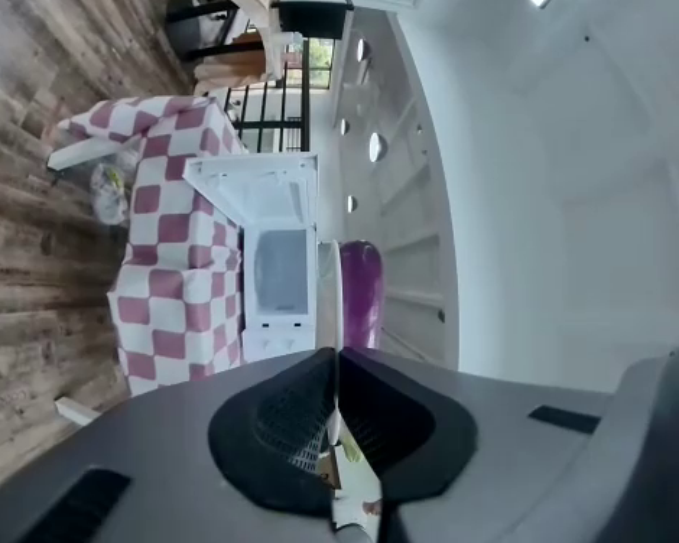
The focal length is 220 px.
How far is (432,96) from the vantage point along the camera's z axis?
166.7 centimetres

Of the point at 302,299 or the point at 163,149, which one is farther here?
the point at 302,299

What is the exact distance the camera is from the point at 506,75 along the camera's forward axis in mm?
1785

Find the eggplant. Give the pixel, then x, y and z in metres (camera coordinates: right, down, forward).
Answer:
(361, 288), at (0.016, 0.012, 0.155)

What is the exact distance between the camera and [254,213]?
54.4 cm

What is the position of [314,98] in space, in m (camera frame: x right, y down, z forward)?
(-0.787, -5.445, 5.590)

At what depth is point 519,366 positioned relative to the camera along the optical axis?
1.756 m

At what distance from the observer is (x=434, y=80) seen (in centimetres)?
168.1

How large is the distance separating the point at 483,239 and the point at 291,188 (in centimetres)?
187.4

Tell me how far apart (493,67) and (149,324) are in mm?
4025

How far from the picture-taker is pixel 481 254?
169.4cm

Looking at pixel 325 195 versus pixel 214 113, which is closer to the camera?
pixel 214 113

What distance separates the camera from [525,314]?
1766mm

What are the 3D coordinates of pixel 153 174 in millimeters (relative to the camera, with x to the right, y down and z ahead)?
(-436, -215, 381)

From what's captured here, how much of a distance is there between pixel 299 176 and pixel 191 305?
1.117ft

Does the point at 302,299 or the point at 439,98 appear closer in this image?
the point at 302,299

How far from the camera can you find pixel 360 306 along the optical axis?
156mm

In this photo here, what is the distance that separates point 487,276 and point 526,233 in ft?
2.362

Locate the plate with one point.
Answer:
[327,290]

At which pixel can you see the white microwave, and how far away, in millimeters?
[276, 267], 695 millimeters
